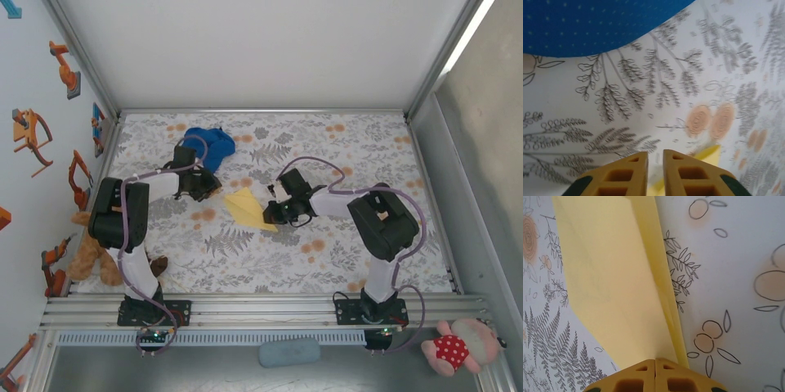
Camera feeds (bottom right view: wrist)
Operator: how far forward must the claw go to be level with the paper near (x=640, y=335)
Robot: 0.015 m
